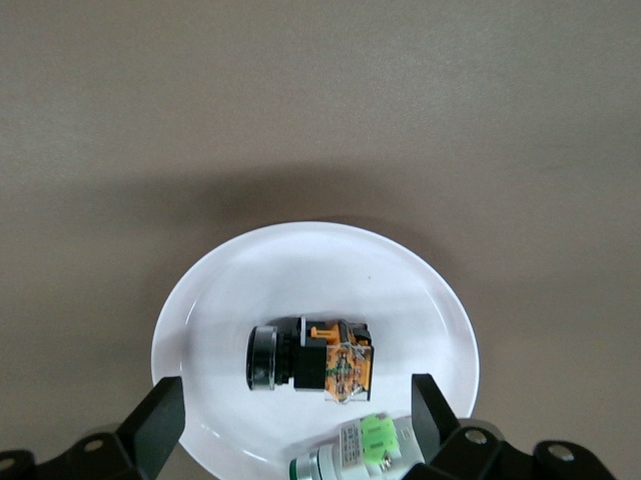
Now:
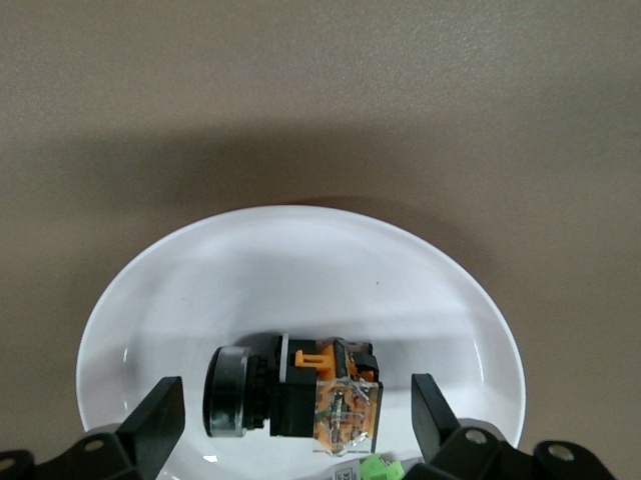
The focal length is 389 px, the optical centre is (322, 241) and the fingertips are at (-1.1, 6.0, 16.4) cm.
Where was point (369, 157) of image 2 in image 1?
[361, 187]
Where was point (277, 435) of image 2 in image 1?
[299, 387]
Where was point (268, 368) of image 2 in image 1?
[292, 337]
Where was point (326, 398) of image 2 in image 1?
[333, 358]
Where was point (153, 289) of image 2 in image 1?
[206, 286]
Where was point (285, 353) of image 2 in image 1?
[304, 328]
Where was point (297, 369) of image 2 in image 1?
[312, 339]
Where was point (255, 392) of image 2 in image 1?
[283, 356]
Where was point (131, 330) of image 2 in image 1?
[189, 318]
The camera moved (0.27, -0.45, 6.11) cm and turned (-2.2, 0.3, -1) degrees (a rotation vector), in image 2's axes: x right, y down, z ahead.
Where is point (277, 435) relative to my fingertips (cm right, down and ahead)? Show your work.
Same point in image 1: (299, 387)
Lens distortion: small
Corrected for the turn = (299, 387) rotated by (2.2, -0.3, 1) degrees = (295, 370)
Parallax in y = 370 - 435 = -65 px
Pixels from centre = 370 - 241 = 129 px
Depth = (focal length * move down - pixels from centre * move ahead) / parallax = (389 * (-0.45) - 129 * 6.11) / (-65) = (-175.05 - 788.19) / (-65) = -963.24 / (-65) = 14.8 cm
Right of the camera = (x - centre x) * depth / focal length = (277 - 322) * 14.8 / 389 = -1.7 cm
Down from the camera = (y - centre y) * depth / focal length = (435 - 241) * 14.8 / 389 = 7.4 cm
From the fingertips = (right, down, depth) - fingertips = (-1.7, 7.4, 14.8) - (-1.1, 6.0, 16.4) = (-0.6, 1.4, -1.6) cm
Would the fingertips close on that exact spot? maybe
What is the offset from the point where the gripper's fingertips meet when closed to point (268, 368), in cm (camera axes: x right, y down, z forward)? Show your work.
Same point in image 1: (292, 337)
Lens distortion: small
Corrected for the turn = (292, 337) rotated by (2.2, -0.3, 1) degrees = (289, 321)
Parallax in y = 321 - 368 = -47 px
Pixels from centre = 321 - 241 = 80 px
Depth = (focal length * move down - pixels from centre * move ahead) / parallax = (389 * (-0.45) - 80 * 6.11) / (-47) = (-175.05 - 488.8) / (-47) = -663.85 / (-47) = 14.1 cm
Right of the camera = (x - centre x) * depth / focal length = (268 - 322) * 14.1 / 389 = -2.0 cm
Down from the camera = (y - centre y) * depth / focal length = (368 - 241) * 14.1 / 389 = 4.6 cm
From the fingertips = (right, down, depth) - fingertips = (-2.0, 4.6, 14.1) - (-1.1, 6.0, 16.4) = (-0.9, -1.4, -2.3) cm
Would the fingertips close on that exact spot? maybe
